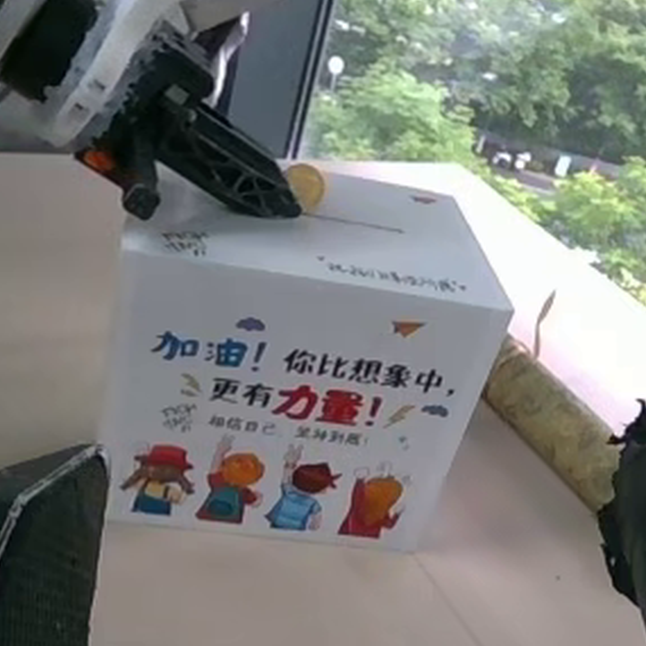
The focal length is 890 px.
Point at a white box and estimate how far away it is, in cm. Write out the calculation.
Location: (300, 361)
Edge pixels: (114, 334), (486, 376)
Size in pixels = √((486 - 114)² + (376 - 334)²) = 374 px
Actual size ≈ 16.7 cm
Distance from the camera = focal length · actual size / size in pixels = 890 · 16.7 / 374 = 39.7 cm
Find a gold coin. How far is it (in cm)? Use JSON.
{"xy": [304, 180], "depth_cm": 43.2}
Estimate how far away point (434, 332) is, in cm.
39.1
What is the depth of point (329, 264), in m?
0.39
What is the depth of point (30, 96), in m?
0.35
